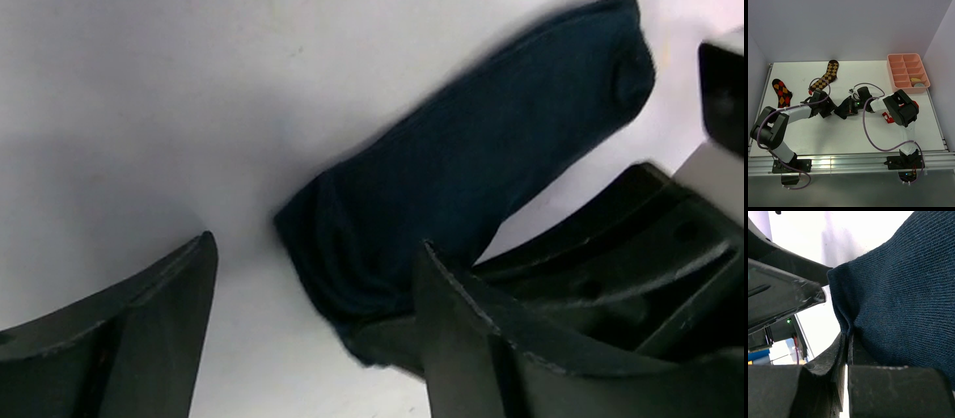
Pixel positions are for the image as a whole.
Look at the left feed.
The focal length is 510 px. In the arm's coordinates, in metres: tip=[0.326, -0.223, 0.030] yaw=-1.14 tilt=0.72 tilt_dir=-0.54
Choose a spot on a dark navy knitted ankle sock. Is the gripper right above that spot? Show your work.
Dark navy knitted ankle sock: at (467, 178)
Going straight down, the gripper lands at: (282, 223)
Error right in the picture ≈ 0.070 m
Error up in the picture ≈ 0.001 m
Picture right, in the arm's axes = (cos(yaw), sin(yaw)) = (cos(-1.14), sin(-1.14)) = (0.418, -0.909)
Picture up, in the arm's axes = (-sin(yaw), cos(yaw)) = (0.909, 0.418)
Move = error right × picture right + error up × picture up = 0.070 × (0.418, -0.909) + 0.001 × (0.909, 0.418) = (0.030, -0.063) m
Target = tip + move = (0.326, -0.223) + (0.030, -0.063) = (0.356, -0.286) m
Distance to move = √(0.030² + (-0.063)²) = 0.070 m
Lined up (within 0.02 m)? 0.070 ≥ 0.02, so no
